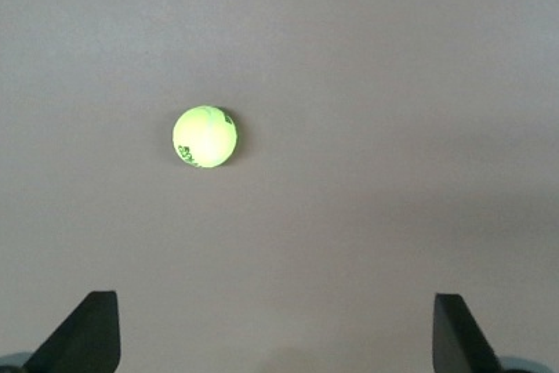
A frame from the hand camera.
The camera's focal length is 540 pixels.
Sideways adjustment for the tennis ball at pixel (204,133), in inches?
3.9 in to the left
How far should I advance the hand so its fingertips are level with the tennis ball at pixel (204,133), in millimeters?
400 mm
